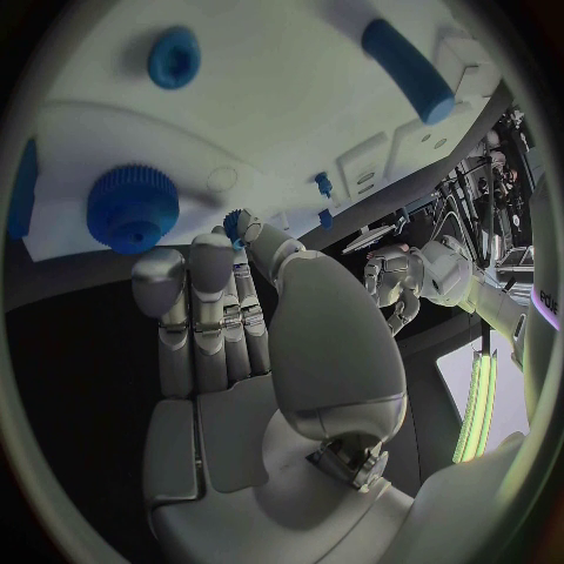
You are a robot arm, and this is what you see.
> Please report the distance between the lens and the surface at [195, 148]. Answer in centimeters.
6.2 cm.
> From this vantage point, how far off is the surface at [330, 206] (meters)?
0.215 m.
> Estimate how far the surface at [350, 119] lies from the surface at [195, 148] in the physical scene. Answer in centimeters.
9.3 cm.
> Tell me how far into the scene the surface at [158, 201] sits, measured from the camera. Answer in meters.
0.065 m.
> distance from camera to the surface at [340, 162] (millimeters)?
121 mm.
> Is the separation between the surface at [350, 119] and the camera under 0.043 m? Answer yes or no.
No.
